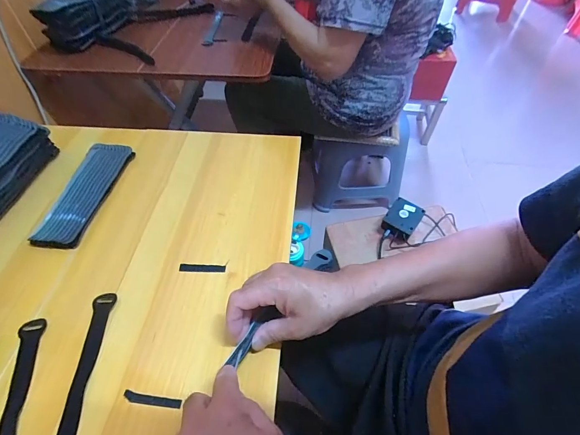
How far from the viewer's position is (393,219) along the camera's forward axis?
0.734 m

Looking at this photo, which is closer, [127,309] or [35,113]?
[127,309]

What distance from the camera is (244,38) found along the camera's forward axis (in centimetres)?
80.2

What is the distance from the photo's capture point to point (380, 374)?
1.402 ft

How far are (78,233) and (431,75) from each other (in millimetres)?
1115

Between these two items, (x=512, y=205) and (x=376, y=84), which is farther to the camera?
(x=512, y=205)

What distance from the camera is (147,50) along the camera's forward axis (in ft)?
3.111

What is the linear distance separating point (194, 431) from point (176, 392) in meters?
0.122

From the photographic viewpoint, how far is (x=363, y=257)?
75.1cm

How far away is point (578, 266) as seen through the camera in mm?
227

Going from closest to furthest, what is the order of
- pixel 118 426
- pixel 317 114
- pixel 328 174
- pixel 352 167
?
pixel 118 426, pixel 317 114, pixel 328 174, pixel 352 167

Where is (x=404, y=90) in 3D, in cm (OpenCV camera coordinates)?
(27.0, -29.9, 74.8)

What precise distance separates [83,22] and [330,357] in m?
0.860

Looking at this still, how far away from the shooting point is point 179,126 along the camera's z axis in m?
0.903

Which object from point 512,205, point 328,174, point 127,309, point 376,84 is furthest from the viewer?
point 512,205

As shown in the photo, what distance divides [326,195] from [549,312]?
2.848 feet

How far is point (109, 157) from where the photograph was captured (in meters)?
0.527

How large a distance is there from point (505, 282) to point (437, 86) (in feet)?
3.184

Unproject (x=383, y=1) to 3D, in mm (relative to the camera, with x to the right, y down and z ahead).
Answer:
(167, -384, 564)

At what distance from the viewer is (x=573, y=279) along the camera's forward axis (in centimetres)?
22.9

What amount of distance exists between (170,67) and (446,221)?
0.933 metres

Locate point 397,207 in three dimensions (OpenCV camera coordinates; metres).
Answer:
(0.256, -0.024, 0.754)

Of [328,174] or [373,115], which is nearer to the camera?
[373,115]
